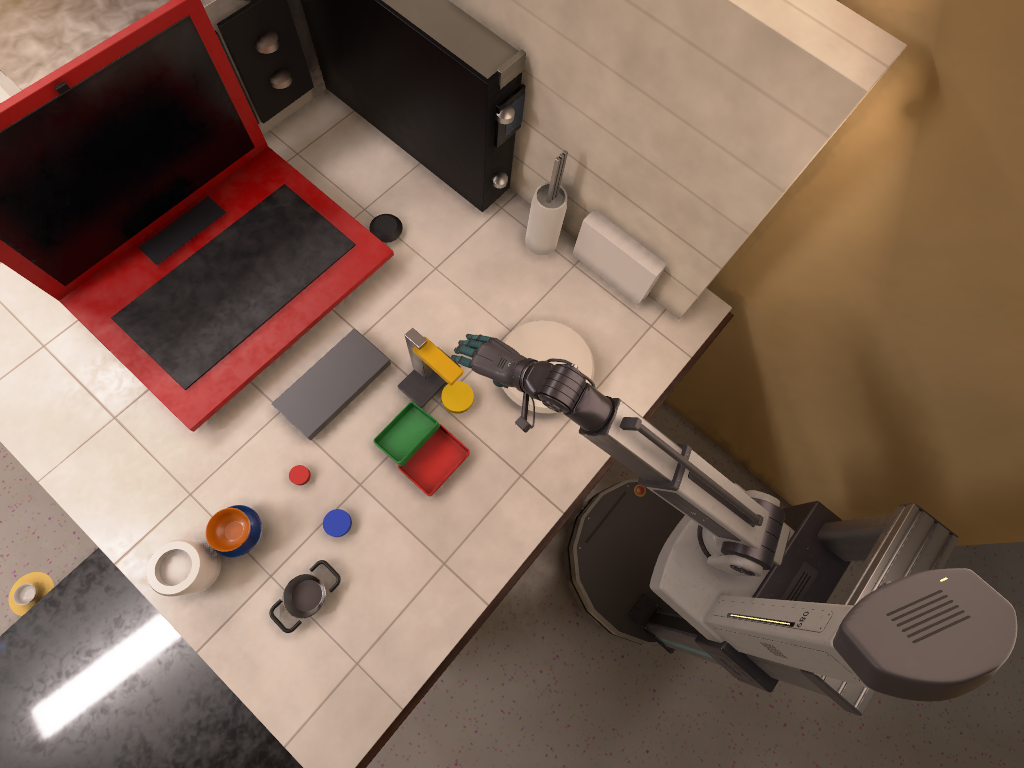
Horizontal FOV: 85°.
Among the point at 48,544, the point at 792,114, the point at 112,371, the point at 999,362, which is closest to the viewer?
the point at 792,114

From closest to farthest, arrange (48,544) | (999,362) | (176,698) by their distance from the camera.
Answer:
1. (999,362)
2. (176,698)
3. (48,544)

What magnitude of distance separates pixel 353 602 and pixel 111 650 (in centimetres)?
139.9

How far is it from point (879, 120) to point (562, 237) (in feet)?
2.842

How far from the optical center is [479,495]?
1485mm

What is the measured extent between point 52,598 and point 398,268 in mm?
1884

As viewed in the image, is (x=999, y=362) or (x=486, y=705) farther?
(x=486, y=705)

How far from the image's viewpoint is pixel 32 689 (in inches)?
80.40

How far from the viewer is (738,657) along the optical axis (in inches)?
52.60

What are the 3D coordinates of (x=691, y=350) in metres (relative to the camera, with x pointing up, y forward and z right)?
(0.099, 1.669, 0.533)

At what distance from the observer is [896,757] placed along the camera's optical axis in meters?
2.200

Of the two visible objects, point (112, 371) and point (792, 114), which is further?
point (112, 371)

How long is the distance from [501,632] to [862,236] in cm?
183.6

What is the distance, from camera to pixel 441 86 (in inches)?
56.43

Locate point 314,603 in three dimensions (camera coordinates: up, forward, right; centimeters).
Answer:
(-53.4, 136.7, -48.0)

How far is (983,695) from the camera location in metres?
2.298

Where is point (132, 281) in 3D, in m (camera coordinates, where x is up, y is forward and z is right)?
(0.281, 1.539, -1.039)

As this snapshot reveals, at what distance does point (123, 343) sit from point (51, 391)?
0.764ft

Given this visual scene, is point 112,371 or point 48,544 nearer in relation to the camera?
point 112,371

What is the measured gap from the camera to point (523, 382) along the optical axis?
3.383 feet

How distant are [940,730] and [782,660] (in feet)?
5.943

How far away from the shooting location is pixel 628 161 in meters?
1.365

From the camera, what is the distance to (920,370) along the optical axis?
58.29 inches
